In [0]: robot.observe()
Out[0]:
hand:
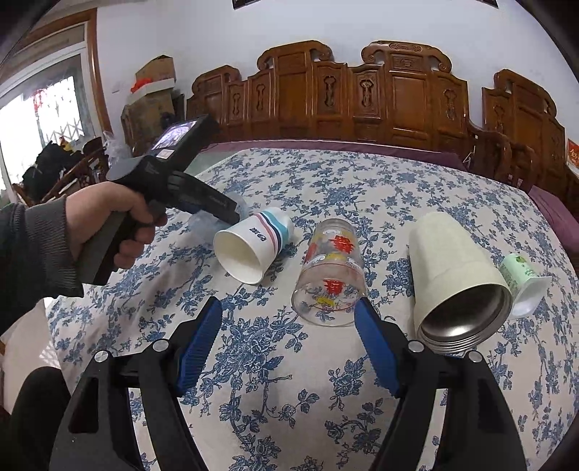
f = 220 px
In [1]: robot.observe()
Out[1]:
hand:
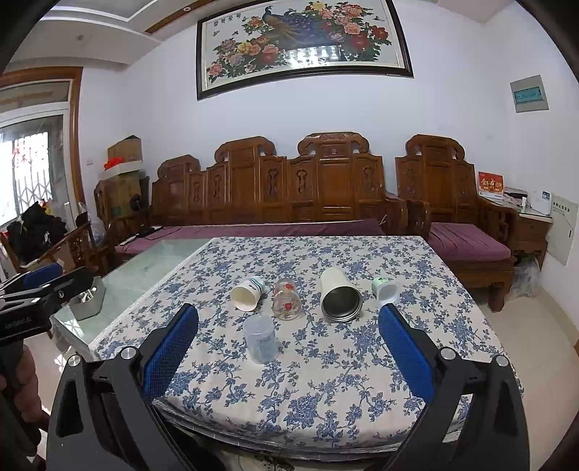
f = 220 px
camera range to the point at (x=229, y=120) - 1.612 m
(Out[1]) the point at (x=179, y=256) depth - 0.911 m
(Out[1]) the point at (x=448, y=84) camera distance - 1.074 m
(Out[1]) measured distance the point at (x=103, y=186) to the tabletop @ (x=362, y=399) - 2.364 m
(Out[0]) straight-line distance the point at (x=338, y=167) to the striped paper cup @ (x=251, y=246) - 0.380 m
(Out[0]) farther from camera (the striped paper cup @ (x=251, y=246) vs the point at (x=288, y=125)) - the point at (x=288, y=125)
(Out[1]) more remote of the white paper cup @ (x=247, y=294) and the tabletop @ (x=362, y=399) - the white paper cup
